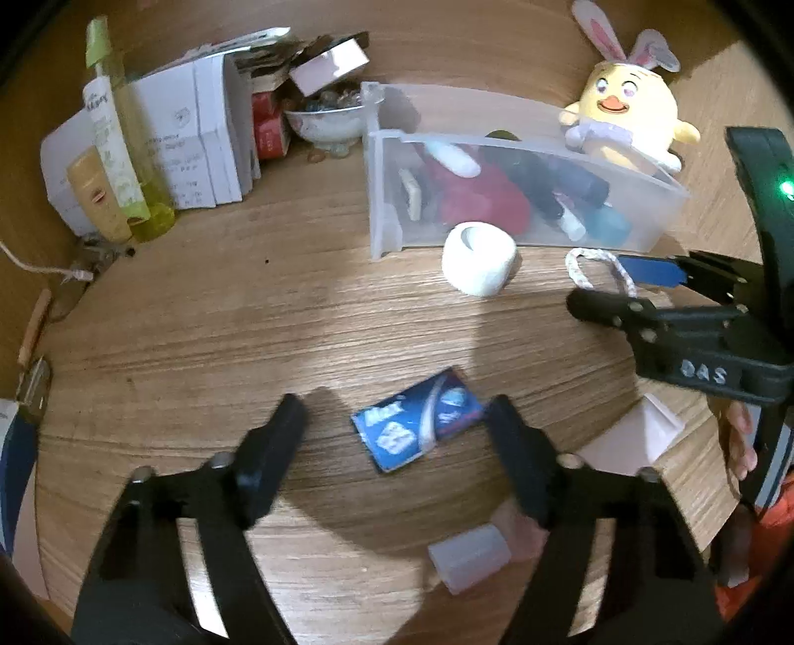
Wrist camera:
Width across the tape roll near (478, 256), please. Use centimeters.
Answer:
~3.7 cm
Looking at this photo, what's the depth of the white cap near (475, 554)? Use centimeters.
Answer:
~8.7 cm
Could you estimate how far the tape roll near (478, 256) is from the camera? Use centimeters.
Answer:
~14.8 cm
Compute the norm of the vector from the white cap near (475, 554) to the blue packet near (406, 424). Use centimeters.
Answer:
~6.0 cm
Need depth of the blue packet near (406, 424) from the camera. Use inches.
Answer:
~4.4 in
